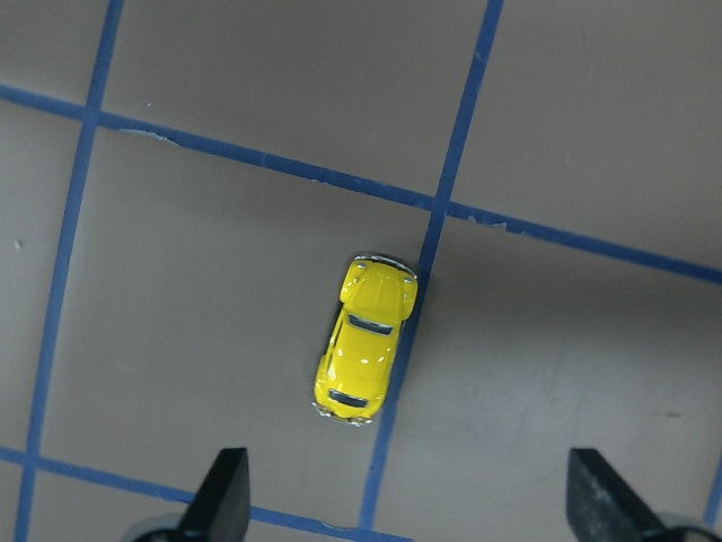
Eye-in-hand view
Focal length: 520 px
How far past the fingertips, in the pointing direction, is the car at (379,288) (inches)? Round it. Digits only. 6
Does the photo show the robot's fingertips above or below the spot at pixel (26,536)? above
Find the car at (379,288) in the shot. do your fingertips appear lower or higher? lower
